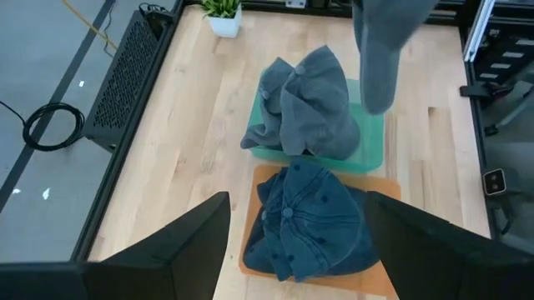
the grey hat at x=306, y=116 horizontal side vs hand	right
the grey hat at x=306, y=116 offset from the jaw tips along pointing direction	34.6 cm
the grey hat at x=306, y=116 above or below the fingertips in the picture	above
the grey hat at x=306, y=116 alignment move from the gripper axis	right 5.1 cm and down 4.1 cm
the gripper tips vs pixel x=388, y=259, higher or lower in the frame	higher
